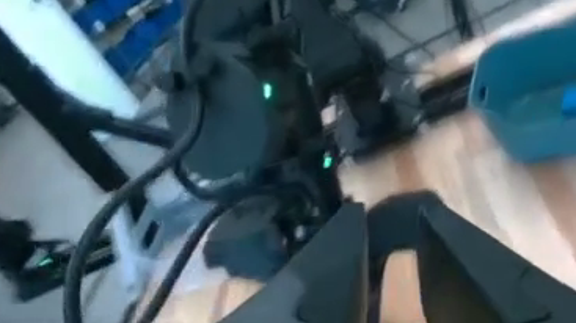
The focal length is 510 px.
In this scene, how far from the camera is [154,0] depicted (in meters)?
4.786

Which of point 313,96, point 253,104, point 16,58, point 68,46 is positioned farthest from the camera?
point 68,46

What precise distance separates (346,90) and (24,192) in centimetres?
379.3

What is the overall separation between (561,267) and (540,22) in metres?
0.442

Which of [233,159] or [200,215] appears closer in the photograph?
[233,159]

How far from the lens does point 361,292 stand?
0.078 metres

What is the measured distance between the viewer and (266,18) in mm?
334

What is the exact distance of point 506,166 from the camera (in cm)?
50.4

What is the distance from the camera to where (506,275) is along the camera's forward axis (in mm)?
69

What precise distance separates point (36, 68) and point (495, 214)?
55.4 cm

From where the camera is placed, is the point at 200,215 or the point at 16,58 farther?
the point at 200,215

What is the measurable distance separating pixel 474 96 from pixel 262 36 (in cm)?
26.5

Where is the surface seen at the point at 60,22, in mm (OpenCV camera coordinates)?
(-1776, -1099, 4166)

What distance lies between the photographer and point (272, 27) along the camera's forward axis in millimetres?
325

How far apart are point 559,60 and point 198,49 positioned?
1.379 ft

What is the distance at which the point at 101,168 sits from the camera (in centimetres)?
70.6

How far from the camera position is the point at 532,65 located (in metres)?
0.539

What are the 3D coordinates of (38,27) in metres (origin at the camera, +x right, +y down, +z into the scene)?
(-1.906, -1.039, 4.093)

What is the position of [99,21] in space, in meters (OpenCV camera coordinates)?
(-1.604, -1.213, 4.521)

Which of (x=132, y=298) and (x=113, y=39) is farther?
(x=113, y=39)

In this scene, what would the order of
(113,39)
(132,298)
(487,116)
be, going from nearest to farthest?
(487,116) → (132,298) → (113,39)

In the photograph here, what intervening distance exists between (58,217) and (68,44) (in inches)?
66.07

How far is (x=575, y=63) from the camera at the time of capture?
51.7 centimetres
